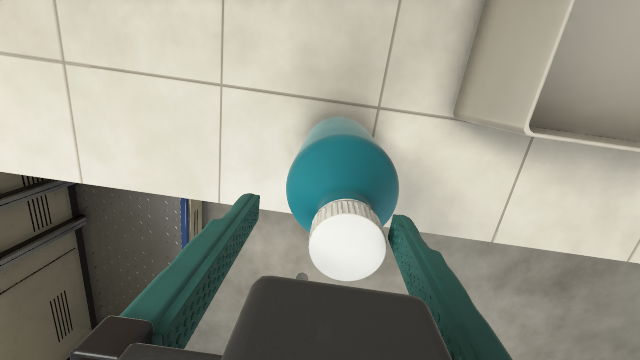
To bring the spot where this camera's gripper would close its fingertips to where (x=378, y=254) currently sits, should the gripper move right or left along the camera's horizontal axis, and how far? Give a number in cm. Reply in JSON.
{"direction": "right", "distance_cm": 3.0}

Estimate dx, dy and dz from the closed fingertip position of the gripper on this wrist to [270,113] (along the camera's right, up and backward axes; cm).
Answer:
(-7.3, 11.7, -21.9)

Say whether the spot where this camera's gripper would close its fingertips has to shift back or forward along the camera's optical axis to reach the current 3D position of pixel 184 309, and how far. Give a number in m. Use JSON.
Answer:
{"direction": "back", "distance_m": 0.087}

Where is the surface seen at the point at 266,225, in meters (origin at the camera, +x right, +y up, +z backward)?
(-0.202, -0.172, -1.028)

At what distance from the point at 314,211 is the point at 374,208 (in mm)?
44

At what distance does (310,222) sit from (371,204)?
51 millimetres

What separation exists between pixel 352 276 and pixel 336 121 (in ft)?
0.665

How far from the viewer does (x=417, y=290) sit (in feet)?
0.367

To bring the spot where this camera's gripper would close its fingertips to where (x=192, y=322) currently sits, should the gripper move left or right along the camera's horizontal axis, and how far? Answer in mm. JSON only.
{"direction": "left", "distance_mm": 44}

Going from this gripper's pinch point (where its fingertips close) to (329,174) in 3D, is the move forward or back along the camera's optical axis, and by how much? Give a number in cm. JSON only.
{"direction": "forward", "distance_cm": 3.3}

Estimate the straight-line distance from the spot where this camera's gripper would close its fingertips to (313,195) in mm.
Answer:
37

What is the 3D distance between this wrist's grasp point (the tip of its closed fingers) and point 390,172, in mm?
80

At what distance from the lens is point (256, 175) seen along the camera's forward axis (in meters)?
0.416

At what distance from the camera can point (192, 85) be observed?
1.241ft

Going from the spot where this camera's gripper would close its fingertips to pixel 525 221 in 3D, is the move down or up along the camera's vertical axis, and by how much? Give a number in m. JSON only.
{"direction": "down", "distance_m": 0.042}

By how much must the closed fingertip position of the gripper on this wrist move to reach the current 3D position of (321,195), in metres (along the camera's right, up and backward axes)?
(-0.002, 0.011, -0.028)

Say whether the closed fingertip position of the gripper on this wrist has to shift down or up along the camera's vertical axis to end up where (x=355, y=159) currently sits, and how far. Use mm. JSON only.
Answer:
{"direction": "up", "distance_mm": 38}

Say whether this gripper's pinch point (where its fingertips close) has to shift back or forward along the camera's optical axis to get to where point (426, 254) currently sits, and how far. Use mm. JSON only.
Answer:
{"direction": "back", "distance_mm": 44}

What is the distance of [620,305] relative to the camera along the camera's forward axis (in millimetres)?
1073

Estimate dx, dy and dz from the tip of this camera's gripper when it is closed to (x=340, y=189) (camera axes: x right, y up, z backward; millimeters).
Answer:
(11, 16, -22)
